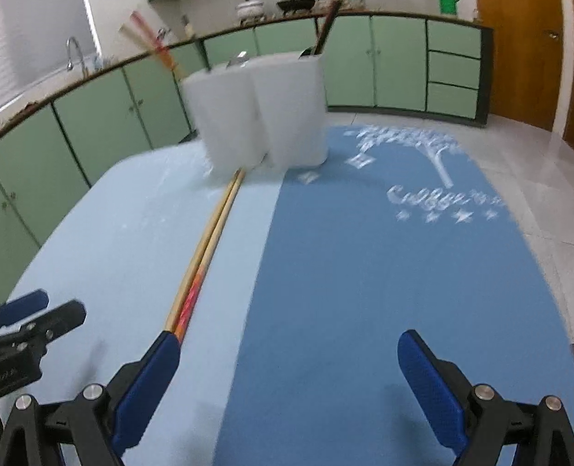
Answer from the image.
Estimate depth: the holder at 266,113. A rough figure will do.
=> Roughly 11 inches from the viewpoint.
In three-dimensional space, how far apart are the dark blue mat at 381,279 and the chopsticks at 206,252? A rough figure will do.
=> It's about 5 inches.
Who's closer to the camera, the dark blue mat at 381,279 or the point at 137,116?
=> I'd say the dark blue mat at 381,279.
